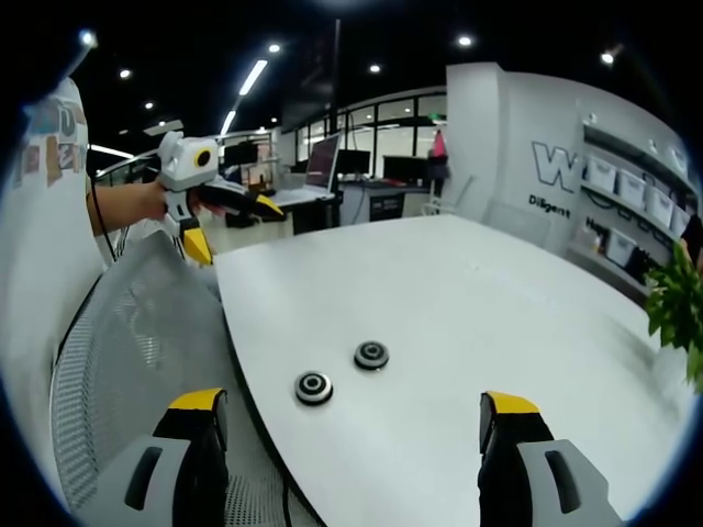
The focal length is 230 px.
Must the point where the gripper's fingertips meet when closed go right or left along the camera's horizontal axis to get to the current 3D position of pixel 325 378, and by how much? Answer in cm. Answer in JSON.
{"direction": "left", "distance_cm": 3.7}

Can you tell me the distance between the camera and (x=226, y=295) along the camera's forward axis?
16.46 inches

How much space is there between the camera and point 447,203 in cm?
228.9

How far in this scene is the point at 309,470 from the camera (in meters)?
0.16

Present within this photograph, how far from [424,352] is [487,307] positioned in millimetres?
201

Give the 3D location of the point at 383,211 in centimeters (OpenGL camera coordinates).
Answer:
(29.8, 68.2, -230.0)

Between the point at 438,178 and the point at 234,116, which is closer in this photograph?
the point at 438,178

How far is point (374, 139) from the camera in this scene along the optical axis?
143.85 inches

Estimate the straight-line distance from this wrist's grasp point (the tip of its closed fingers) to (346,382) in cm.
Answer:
15.5

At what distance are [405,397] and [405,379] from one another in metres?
0.03

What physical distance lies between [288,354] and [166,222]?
9.67 inches

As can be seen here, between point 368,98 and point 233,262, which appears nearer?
point 233,262

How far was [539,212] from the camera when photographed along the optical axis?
1.73 metres

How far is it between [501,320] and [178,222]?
541mm

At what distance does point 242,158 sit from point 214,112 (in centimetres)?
153.9

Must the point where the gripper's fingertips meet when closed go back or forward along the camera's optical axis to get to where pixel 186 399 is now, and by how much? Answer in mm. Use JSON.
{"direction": "back", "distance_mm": 46}

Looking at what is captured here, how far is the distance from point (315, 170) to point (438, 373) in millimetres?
903

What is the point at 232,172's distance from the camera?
3.10 metres

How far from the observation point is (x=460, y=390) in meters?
0.25

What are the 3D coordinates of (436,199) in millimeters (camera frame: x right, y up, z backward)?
(893, 859, -2327)

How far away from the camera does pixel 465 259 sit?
63.0cm

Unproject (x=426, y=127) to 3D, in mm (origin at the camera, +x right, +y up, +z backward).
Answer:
(1085, 2265, -2855)

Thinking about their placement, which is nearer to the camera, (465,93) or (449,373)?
(449,373)

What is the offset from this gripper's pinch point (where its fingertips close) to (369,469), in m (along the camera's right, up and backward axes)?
(0.010, -0.121, -0.041)

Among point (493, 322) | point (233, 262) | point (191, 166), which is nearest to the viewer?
point (191, 166)

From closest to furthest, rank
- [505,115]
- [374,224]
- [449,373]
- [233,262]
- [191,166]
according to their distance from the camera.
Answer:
[191,166] < [449,373] < [233,262] < [374,224] < [505,115]

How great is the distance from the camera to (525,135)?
1.51 m
